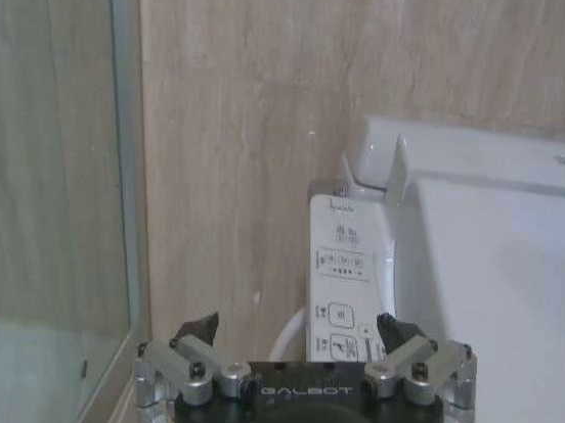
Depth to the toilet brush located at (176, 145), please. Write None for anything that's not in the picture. None
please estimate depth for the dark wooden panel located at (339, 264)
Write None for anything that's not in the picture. None
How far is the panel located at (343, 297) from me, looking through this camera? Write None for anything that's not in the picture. 10.4 inches
